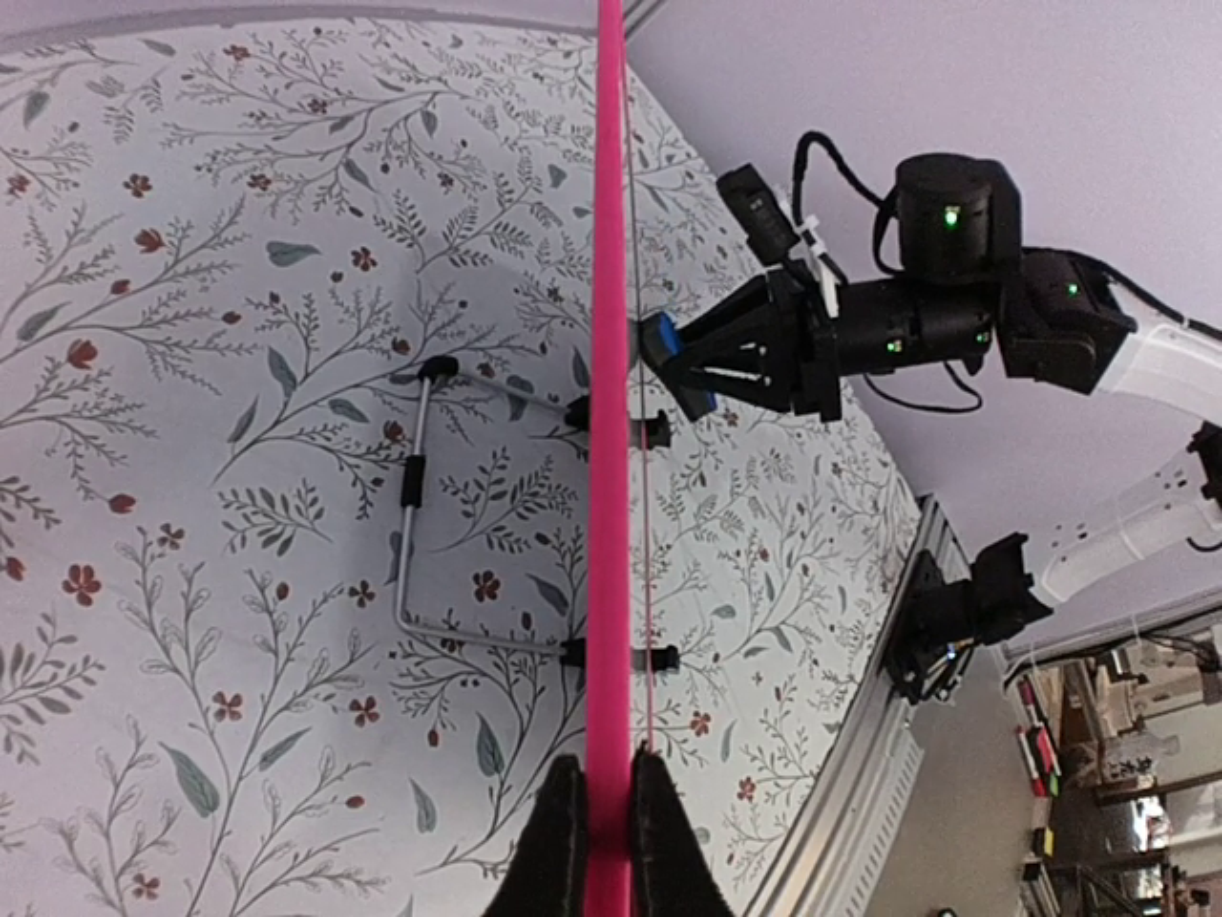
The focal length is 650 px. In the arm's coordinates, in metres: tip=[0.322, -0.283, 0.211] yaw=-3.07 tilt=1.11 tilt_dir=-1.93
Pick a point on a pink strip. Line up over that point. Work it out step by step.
Pink strip: at (608, 711)
Where the gripper would land: (296, 757)
Error right in the image ≈ -0.008 m (measured in the arm's xy plane; from this camera angle, the point appears right of the landing spot)
Error up in the image ≈ 0.010 m
Image right, in the arm's axes = (cos(yaw), sin(yaw)) = (cos(-3.07), sin(-3.07)) = (-0.997, -0.072)
Image up, in the arm's axes = (-sin(yaw), cos(yaw)) = (0.072, -0.997)
Move = error right × image right + error up × image up = -0.008 × (-0.997, -0.072) + 0.010 × (0.072, -0.997) = (0.009, -0.009) m
New position = tip + move = (0.322, -0.283) + (0.009, -0.009) = (0.331, -0.292) m
Distance to move = √(0.009² + (-0.009)²) = 0.013 m
Already lined up (within 0.02 m)? 0.013 < 0.02, so yes
